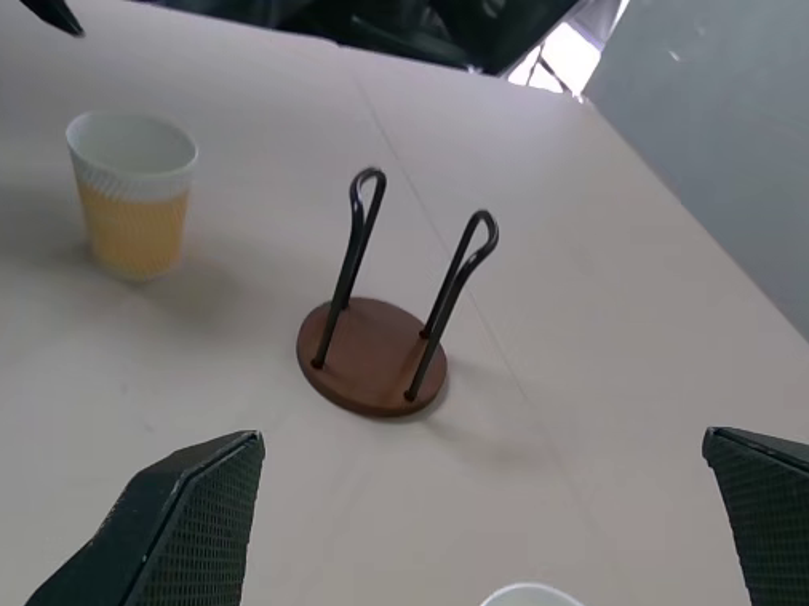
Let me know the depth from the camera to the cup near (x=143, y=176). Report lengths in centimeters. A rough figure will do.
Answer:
I'd estimate 36 centimeters.
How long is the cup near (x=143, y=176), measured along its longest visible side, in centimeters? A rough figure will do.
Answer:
Best guess, 10 centimeters.
